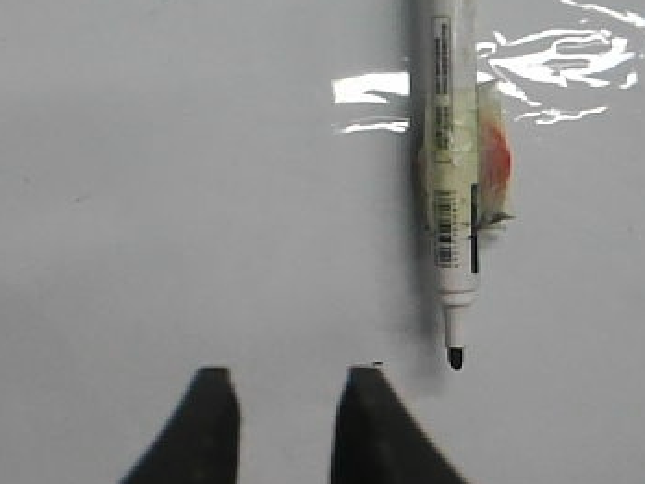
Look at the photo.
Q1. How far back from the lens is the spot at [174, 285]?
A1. 29.8 centimetres

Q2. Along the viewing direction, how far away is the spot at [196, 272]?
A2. 29.8 centimetres

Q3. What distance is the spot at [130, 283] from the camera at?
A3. 29.8 centimetres

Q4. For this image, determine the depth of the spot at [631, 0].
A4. 29.2 centimetres

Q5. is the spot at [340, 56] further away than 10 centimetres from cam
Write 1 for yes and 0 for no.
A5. 1

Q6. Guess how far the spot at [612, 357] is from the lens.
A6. 31.0 centimetres

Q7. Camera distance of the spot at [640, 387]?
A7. 31.2 centimetres

